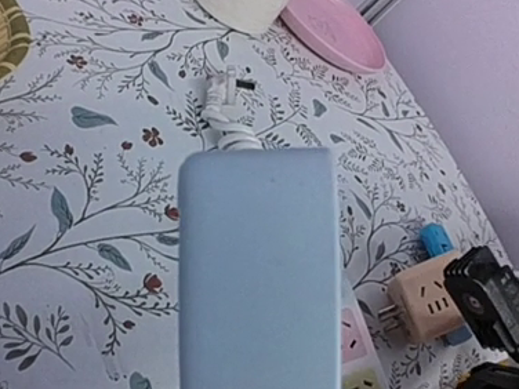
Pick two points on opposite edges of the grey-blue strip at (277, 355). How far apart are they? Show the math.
Actual size ~ 2.6 cm
Opposite edges: (180, 355), (340, 355)
Size in the image = 340 - 180 = 160 px
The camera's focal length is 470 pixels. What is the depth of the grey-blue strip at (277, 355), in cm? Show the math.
Depth = focal length * actual size / size in the image = 470 * 2.6 / 160 = 7.6 cm
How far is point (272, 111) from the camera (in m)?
0.421
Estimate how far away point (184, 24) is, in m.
0.410
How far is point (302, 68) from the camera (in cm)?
50.2
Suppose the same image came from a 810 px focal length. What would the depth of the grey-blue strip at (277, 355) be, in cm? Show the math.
Depth = focal length * actual size / size in the image = 810 * 2.6 / 160 = 13.2 cm
